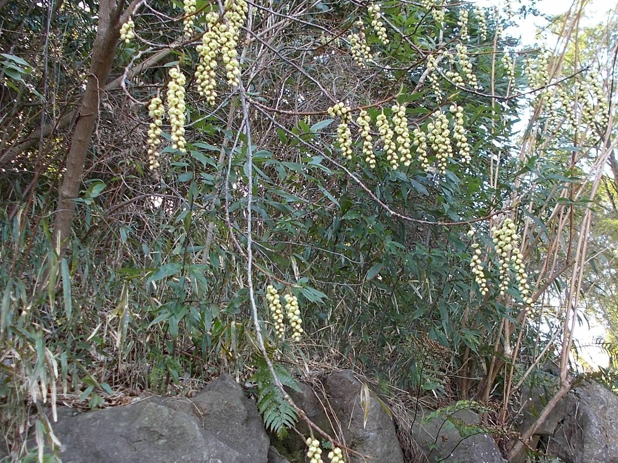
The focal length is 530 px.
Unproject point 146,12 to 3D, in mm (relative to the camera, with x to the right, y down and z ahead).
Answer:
(-868, -1173, 2879)

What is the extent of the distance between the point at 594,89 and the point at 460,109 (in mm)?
587

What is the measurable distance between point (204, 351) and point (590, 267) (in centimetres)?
256

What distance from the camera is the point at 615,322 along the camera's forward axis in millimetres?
5919

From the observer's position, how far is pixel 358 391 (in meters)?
2.58

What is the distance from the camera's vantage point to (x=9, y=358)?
189 centimetres

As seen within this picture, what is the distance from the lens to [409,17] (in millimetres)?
3104

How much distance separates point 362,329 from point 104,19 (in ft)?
6.31

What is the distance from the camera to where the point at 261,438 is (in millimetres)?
2208

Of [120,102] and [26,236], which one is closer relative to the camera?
[26,236]

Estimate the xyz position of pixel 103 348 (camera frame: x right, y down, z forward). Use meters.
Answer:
(-0.87, 0.49, 2.25)

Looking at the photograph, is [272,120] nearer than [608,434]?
Yes

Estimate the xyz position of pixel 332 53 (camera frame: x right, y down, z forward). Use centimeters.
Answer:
(15, -113, 337)

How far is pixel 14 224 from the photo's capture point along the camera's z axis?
84.2 inches

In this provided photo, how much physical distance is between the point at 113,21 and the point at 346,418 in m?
1.94

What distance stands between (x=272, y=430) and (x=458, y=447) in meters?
1.05

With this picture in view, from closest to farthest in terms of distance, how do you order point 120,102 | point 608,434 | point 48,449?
point 48,449, point 120,102, point 608,434

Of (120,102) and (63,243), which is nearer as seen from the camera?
(63,243)

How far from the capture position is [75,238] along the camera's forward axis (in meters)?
2.29

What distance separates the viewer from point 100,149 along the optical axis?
108 inches

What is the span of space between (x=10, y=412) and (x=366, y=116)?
1630 mm

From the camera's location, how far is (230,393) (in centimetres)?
224

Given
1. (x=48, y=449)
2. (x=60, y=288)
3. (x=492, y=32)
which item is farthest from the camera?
(x=492, y=32)
